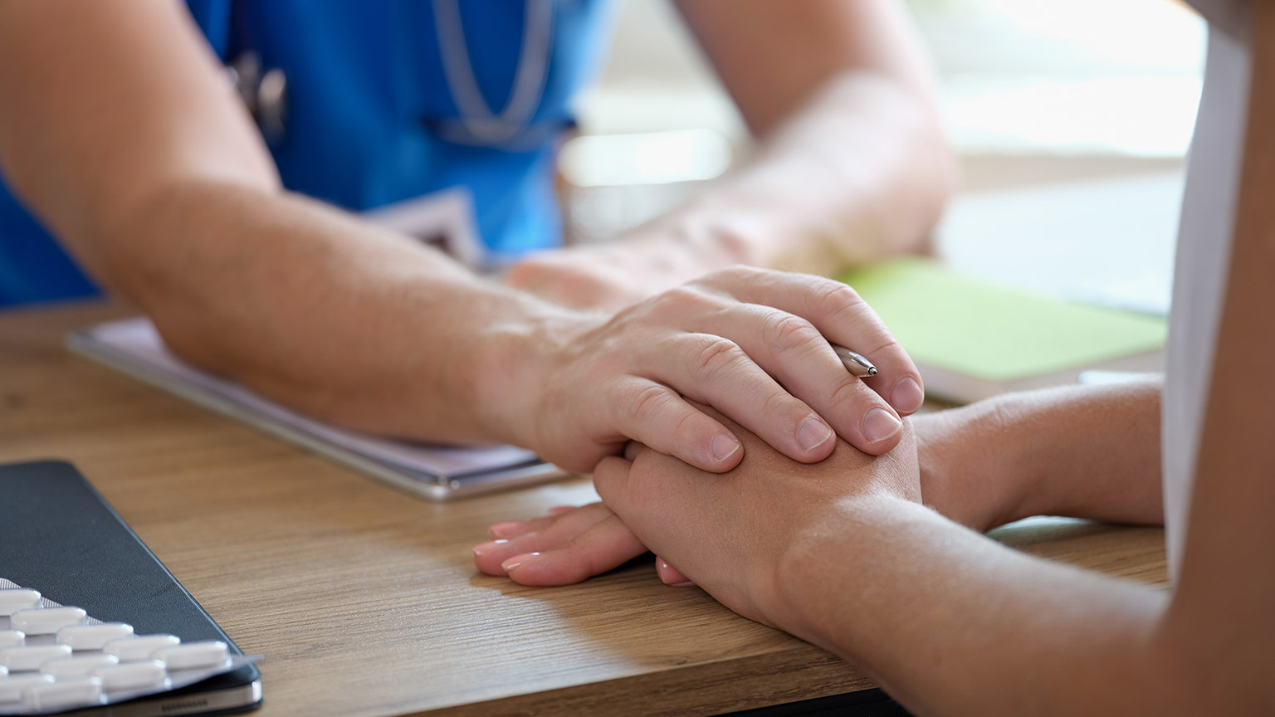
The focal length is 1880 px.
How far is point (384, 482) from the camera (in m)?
0.920
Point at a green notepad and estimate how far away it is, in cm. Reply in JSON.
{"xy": [999, 332], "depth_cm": 104.3}
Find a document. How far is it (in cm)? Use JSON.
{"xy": [309, 432], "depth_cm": 98.9}
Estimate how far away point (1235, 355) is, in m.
0.608
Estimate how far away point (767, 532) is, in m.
0.747
